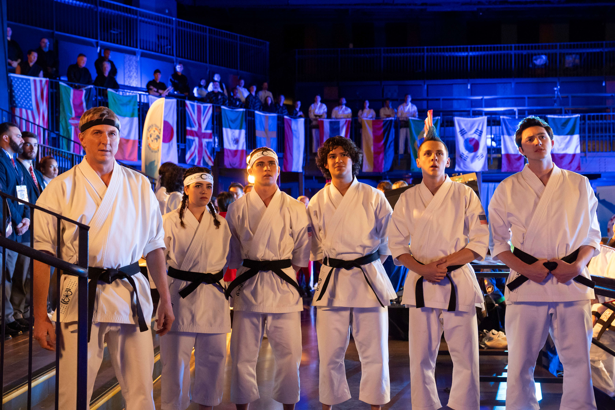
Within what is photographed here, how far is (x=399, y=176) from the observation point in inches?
506

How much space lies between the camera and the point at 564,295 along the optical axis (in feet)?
8.29

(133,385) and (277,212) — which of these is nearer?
(133,385)

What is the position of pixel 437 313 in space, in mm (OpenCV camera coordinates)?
(744, 619, 2826)

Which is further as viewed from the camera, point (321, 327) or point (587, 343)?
point (321, 327)

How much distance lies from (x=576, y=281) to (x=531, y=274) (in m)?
0.24

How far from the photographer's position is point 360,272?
3000mm

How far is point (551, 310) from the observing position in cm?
259

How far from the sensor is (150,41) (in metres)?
13.1

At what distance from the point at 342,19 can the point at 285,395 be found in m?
14.8

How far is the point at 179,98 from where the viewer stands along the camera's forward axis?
10344 millimetres

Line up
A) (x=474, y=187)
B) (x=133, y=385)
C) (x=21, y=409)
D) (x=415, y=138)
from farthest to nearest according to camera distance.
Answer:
1. (x=415, y=138)
2. (x=474, y=187)
3. (x=21, y=409)
4. (x=133, y=385)

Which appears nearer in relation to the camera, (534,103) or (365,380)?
(365,380)

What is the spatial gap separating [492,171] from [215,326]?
33.7 ft

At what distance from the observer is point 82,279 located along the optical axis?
200cm

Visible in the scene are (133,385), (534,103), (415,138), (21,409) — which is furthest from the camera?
(534,103)

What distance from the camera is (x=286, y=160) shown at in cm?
1155

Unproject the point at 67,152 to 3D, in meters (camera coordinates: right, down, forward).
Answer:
(-3.43, -0.76, 7.06)

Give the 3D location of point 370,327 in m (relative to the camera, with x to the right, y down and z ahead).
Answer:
(0.38, 0.74, 2.99)

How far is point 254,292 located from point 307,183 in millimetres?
10784

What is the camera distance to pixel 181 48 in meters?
13.6

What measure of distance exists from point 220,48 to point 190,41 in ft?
2.93

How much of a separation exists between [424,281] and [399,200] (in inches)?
19.7
